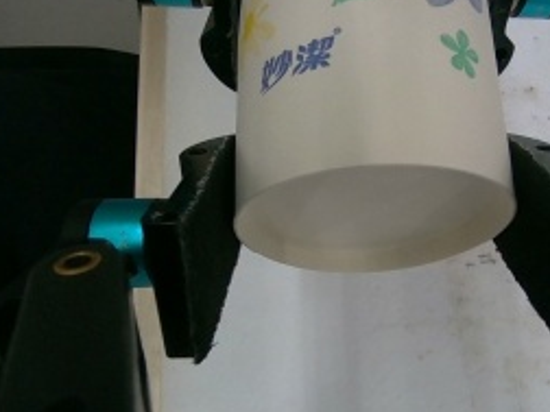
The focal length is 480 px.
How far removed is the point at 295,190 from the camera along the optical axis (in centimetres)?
7.8

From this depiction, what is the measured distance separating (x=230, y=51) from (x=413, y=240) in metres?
0.06

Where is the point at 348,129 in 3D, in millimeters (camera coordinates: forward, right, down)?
(71, 11, -12)

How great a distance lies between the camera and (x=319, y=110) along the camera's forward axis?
73mm

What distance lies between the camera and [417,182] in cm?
7.3

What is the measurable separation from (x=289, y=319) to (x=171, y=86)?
0.14 m

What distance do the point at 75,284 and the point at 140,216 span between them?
0.02m

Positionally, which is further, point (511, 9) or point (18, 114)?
point (18, 114)

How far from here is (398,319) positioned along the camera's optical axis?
228 mm

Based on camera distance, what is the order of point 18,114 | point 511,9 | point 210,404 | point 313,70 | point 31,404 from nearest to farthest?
point 31,404 < point 313,70 < point 511,9 < point 210,404 < point 18,114

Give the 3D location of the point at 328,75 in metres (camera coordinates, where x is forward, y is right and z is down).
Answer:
(0.074, 0.009, -0.021)

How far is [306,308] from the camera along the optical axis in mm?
231

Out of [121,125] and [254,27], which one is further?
[121,125]

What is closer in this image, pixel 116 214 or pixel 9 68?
pixel 116 214

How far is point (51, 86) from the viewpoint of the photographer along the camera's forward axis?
430 millimetres

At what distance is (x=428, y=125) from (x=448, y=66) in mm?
11

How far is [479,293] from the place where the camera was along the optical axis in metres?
0.23

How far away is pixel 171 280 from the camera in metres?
0.08

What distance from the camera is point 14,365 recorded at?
5.7cm

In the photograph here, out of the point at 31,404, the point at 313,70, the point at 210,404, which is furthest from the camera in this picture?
the point at 210,404

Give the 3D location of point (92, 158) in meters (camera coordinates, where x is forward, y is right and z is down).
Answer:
(0.408, -0.148, -0.040)

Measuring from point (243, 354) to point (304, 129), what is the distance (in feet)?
0.57

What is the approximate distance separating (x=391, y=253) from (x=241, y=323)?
0.14 m
